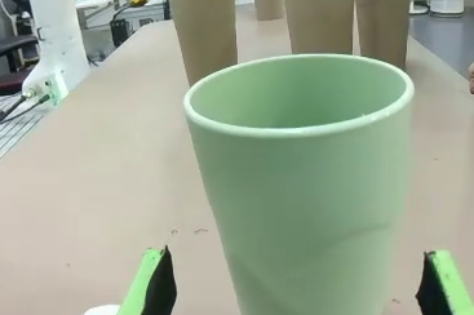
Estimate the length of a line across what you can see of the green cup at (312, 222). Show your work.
Physical span ≈ 6.7 cm
Opposite edges: (223, 246), (403, 199)
Apparent span = √((403 − 223)² + (246 − 199)²) = 186 px
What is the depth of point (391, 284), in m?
0.292
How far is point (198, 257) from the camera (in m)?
0.340
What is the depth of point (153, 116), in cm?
60.8
